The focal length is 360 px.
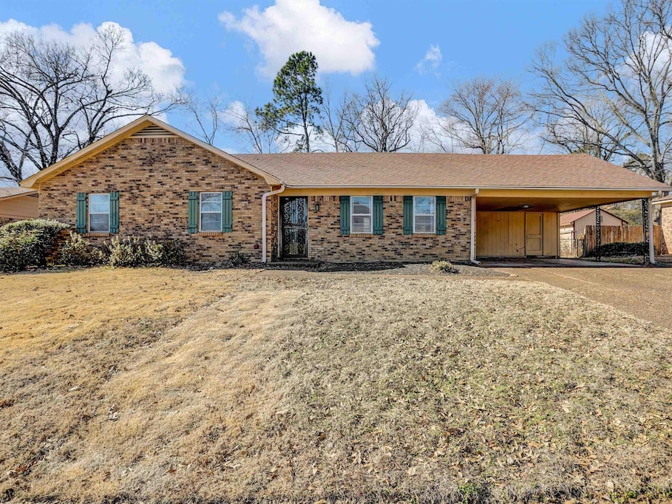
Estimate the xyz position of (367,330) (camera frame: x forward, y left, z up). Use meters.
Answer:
(4.78, -0.41, -1.04)

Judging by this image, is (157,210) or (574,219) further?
(574,219)

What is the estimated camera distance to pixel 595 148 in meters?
24.7

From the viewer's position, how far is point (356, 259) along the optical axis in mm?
12061

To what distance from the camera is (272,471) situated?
8.78ft

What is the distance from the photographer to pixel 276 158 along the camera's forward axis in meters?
15.2

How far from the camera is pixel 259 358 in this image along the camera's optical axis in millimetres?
4189

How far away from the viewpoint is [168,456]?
287 cm

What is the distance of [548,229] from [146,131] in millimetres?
16383

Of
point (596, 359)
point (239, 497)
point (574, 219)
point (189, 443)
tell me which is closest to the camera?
point (239, 497)

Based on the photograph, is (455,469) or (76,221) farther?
(76,221)

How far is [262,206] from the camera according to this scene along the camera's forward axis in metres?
11.3

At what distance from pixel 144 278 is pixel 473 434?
26.1 feet

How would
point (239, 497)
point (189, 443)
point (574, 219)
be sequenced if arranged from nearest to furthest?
point (239, 497) → point (189, 443) → point (574, 219)

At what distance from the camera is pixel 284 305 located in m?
5.93

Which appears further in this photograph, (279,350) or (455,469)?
(279,350)

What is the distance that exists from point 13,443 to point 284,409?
2.19 metres

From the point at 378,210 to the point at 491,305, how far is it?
22.4ft

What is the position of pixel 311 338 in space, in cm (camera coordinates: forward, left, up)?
(460, 30, -110)

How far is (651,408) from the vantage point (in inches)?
120

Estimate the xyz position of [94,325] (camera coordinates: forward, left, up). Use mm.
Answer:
(5246, 3392, -1038)

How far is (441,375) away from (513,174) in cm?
1124

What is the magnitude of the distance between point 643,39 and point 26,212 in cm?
3755
